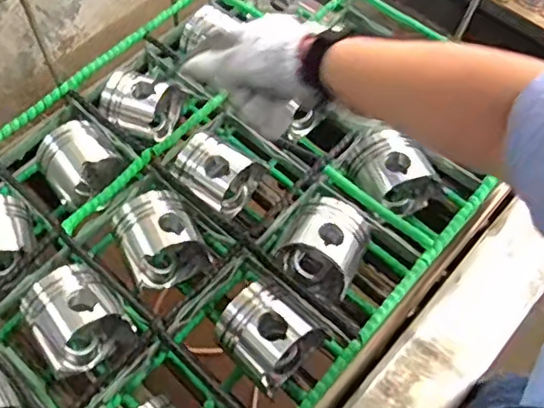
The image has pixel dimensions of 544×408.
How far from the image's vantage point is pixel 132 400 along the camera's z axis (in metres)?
0.62

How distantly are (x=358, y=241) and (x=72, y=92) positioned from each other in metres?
0.39

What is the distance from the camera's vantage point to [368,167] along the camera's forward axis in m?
0.70

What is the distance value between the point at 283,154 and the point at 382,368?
27.1cm

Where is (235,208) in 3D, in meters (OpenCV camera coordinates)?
(-0.048, 0.005, 0.711)

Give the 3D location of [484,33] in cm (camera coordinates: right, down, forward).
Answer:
(61.1, -49.9, 168.1)

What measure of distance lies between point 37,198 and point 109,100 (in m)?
0.17

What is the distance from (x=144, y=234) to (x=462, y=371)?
1.205 feet

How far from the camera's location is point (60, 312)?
1.897 feet

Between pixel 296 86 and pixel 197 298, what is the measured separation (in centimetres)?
25.2

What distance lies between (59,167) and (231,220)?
0.22 metres

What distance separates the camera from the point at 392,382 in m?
0.62

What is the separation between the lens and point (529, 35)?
1.64 m

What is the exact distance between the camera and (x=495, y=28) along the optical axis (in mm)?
1655

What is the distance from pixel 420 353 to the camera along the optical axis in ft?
2.07

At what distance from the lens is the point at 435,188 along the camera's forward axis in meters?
0.70

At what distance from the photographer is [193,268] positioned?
656 mm

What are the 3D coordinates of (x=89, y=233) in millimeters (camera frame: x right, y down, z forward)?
(-210, 33, 631)
